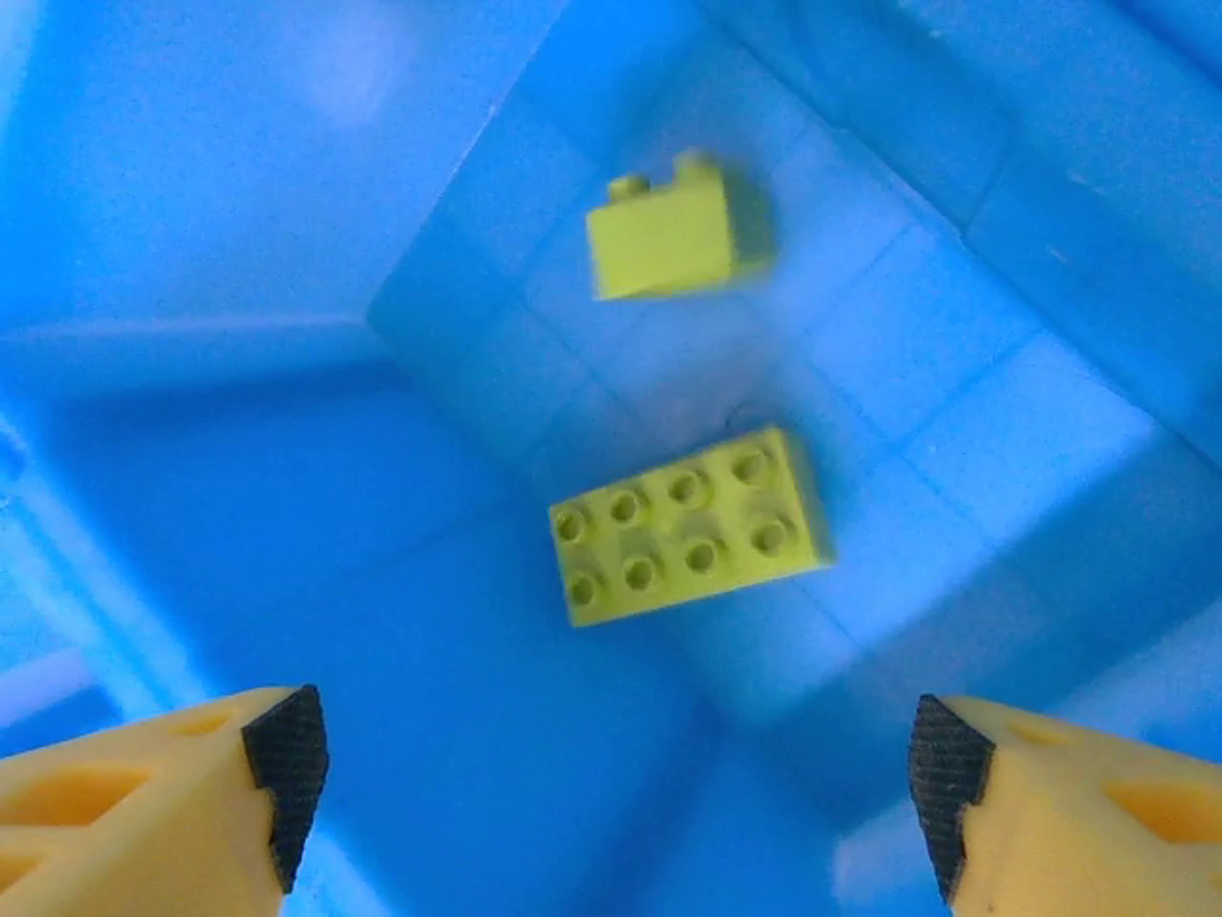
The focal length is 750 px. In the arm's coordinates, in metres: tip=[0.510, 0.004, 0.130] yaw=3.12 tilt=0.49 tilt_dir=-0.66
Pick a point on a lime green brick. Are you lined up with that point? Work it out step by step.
Lime green brick: at (722, 520)
Going straight down, the gripper lands at: (757, 553)
Error right in the picture ≈ -0.009 m
Error up in the picture ≈ 0.006 m
Picture right, in the arm's axes = (cos(yaw), sin(yaw)) = (cos(3.12), sin(3.12)) = (-1.000, 0.022)
Picture up, in the arm's axes = (-sin(yaw), cos(yaw)) = (-0.022, -1.000)
Move = error right × picture right + error up × picture up = -0.009 × (-1.000, 0.022) + 0.006 × (-0.022, -1.000) = (0.009, -0.006) m
Goal = tip + move = (0.510, 0.004) + (0.009, -0.006) = (0.519, -0.002) m
Distance to move = √(0.009² + (-0.006)²) = 0.011 m
Lined up (within 0.02 m)? 0.011 < 0.02, so yes
